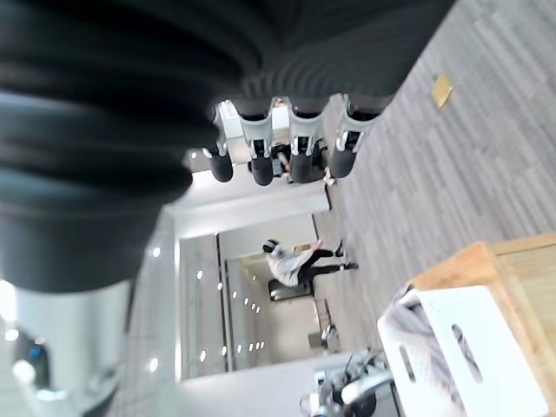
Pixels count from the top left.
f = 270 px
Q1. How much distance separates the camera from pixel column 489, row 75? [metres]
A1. 0.857 metres.

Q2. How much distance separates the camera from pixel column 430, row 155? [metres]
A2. 1.215 metres.

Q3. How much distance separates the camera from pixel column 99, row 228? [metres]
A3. 0.070 metres.

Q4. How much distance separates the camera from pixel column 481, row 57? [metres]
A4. 0.871 metres.

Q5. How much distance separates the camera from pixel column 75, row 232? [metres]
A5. 0.068 metres.

